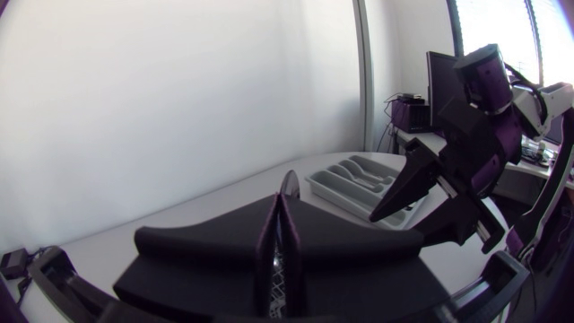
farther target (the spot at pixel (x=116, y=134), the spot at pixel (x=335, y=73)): spot at pixel (x=335, y=73)
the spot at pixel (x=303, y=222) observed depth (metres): 0.061
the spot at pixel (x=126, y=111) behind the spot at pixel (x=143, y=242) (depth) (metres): 0.468
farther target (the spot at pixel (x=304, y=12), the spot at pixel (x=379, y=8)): spot at pixel (x=379, y=8)
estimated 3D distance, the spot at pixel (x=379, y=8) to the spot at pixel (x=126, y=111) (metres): 2.051
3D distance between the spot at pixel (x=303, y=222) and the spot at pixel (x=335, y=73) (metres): 1.158
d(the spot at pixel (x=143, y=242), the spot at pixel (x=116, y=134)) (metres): 0.667
